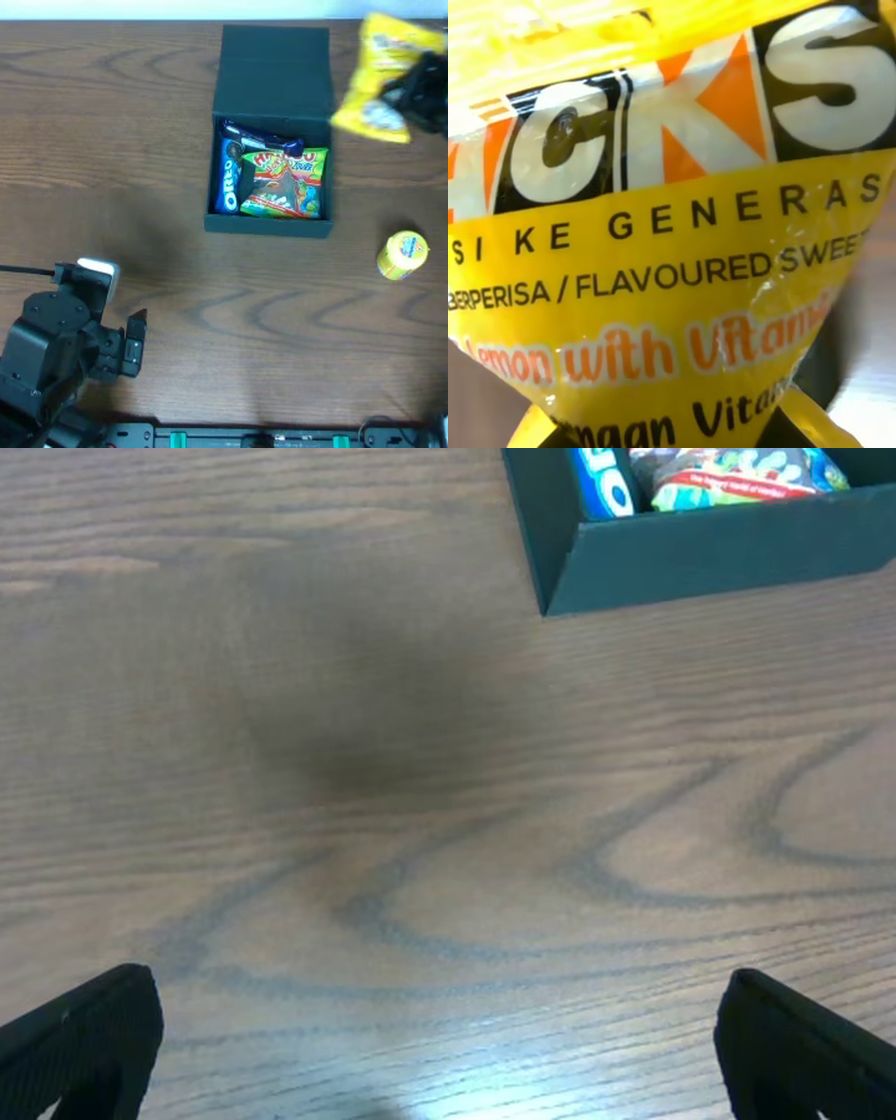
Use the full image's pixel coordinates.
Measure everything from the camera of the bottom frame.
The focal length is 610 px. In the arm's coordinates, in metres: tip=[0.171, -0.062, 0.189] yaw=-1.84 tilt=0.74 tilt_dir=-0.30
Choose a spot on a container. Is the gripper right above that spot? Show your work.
Container: at (729, 560)
Spot straight below the gripper: (416, 973)
Gap right in the image ≈ 0.159 m
Gap up in the image ≈ 0.210 m
Image right, in the arm's axes = (cos(yaw), sin(yaw)) = (cos(-1.84), sin(-1.84)) = (-0.266, -0.964)
Image up, in the arm's axes = (-sin(yaw), cos(yaw)) = (0.964, -0.266)
Move = gap right × image right + gap up × image up = 0.159 × (-0.266, -0.964) + 0.210 × (0.964, -0.266) = (0.160, -0.209) m
Target = tip + move = (0.171, -0.062) + (0.160, -0.209) = (0.331, -0.271) m
Distance to move = √(0.160² + (-0.209)²) = 0.263 m
Lined up (within 0.02 m)? 0.263 ≥ 0.02, so no
